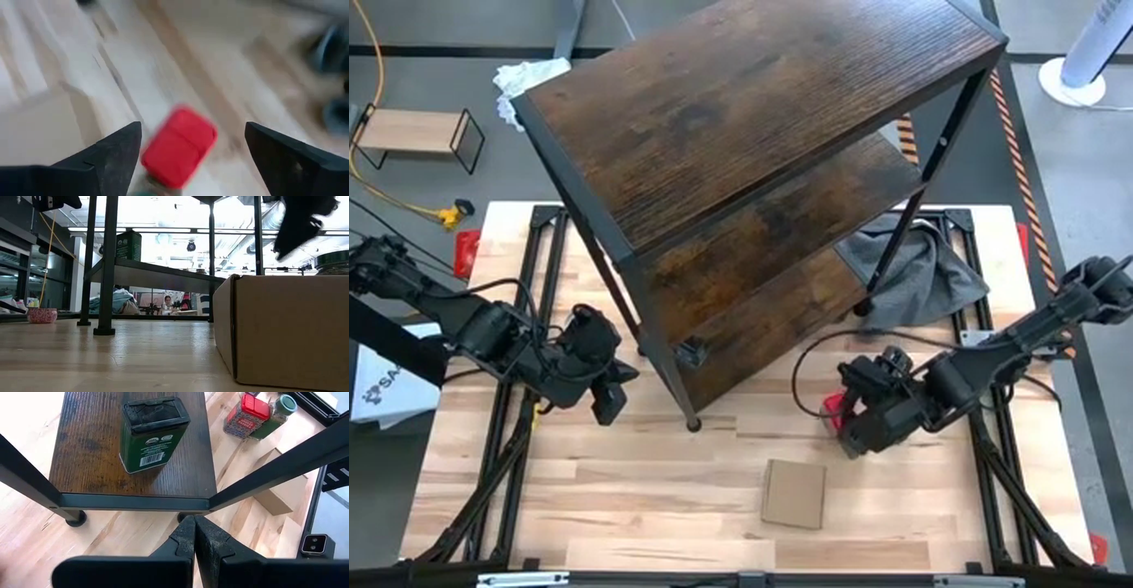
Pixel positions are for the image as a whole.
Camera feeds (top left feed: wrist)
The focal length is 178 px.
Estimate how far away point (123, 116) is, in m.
0.244
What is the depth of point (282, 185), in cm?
7.5
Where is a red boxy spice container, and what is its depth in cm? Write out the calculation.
Location: (179, 146)
Opposite edges: (156, 179), (200, 115)
Size in the image = √((200 − 156)² + (179 − 115)²) = 78 px
Actual size ≈ 6.7 cm
Distance = focal length × actual size ÷ size in the image = 178 × 6.7 ÷ 78 = 15.3 cm
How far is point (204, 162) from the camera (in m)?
0.226
